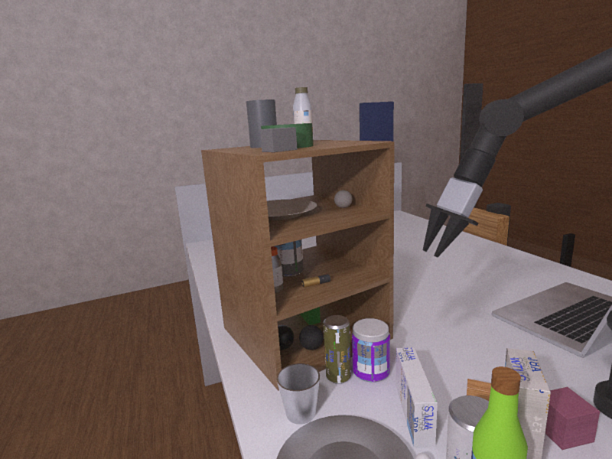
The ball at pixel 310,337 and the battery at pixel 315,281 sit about 12.9 centimetres from each other.
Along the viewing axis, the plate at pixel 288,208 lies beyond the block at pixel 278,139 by 22.1 centimetres.
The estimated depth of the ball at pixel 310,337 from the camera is 87.2 centimetres.
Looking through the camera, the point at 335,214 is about 86.9 centimetres away.
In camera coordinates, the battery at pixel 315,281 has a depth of 86.8 centimetres.
